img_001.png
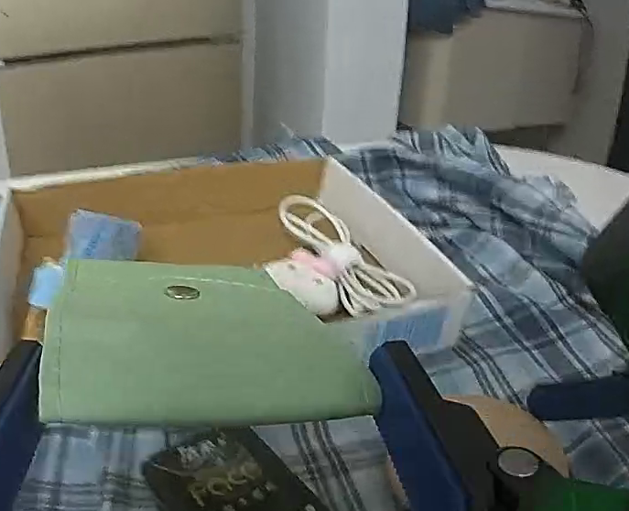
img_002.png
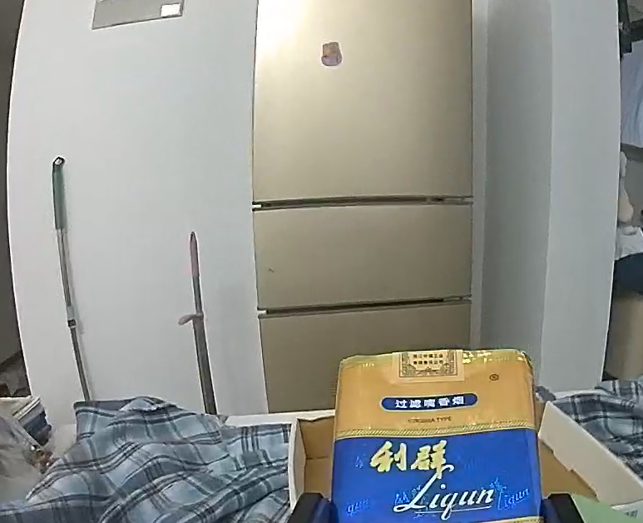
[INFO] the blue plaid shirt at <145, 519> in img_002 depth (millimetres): 320
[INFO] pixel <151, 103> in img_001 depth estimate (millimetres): 1109
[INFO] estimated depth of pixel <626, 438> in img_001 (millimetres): 250
